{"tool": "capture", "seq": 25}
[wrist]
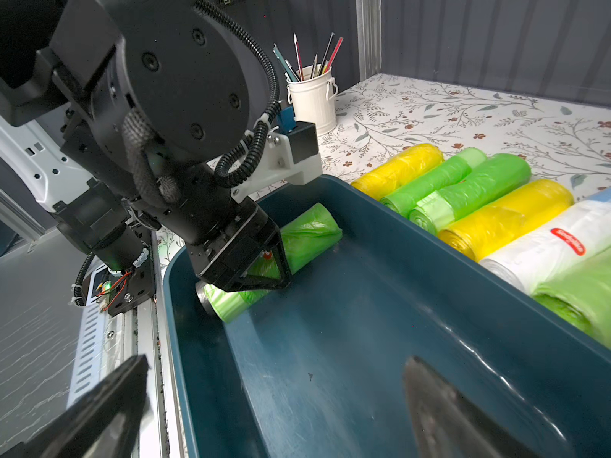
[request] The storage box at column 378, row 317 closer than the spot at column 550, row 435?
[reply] No
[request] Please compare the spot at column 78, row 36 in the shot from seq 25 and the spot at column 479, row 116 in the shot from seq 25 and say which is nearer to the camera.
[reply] spot at column 78, row 36 in the shot from seq 25
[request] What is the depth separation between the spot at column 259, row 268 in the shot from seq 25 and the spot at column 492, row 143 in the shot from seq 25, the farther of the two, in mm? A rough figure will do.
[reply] 206
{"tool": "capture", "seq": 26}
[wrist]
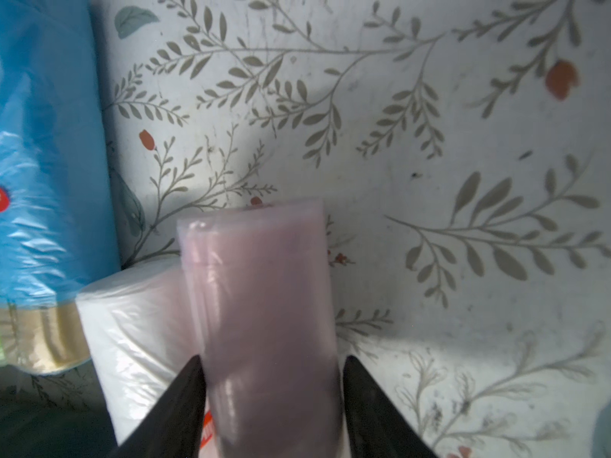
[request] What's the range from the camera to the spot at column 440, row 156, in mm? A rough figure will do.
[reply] 97
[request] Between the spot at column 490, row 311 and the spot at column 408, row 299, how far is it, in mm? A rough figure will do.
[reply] 28
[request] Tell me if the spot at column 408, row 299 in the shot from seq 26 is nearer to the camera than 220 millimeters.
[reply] Yes
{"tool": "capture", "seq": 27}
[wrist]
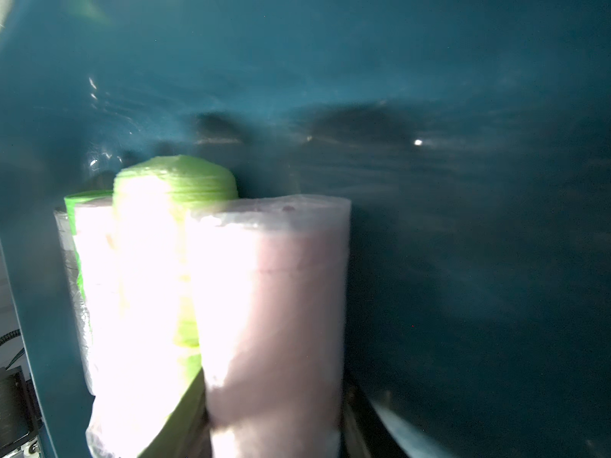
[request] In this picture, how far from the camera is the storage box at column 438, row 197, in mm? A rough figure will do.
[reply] 71
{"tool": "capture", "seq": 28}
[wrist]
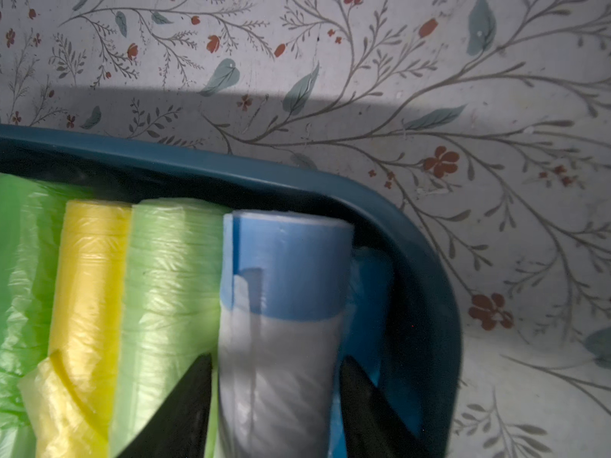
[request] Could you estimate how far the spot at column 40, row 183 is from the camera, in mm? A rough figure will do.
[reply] 116
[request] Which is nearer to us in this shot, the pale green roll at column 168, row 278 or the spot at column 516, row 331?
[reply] pale green roll at column 168, row 278
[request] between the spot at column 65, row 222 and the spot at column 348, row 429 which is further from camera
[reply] spot at column 65, row 222
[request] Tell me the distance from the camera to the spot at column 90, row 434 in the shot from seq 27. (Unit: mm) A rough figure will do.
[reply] 136
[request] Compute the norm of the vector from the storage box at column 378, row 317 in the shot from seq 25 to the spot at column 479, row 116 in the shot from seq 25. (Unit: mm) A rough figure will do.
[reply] 431
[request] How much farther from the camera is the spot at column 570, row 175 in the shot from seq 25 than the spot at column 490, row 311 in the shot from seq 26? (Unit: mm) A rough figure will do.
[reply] 262
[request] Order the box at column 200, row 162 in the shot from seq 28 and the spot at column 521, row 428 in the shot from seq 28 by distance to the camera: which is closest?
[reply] box at column 200, row 162 in the shot from seq 28
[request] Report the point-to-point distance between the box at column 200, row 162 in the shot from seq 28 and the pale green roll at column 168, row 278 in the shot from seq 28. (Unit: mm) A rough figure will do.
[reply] 43
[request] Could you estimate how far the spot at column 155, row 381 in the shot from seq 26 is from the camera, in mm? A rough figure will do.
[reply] 87
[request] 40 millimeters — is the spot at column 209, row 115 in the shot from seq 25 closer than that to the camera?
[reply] No
